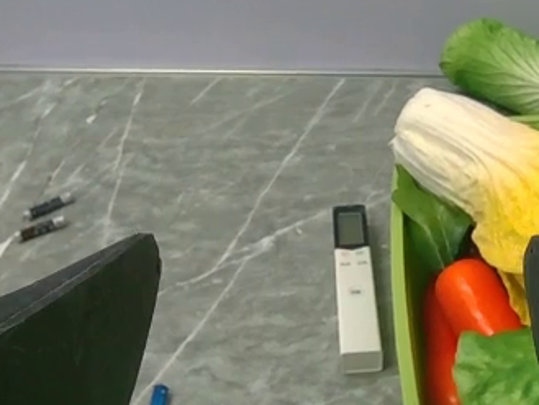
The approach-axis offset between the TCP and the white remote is 17.1 centimetres.
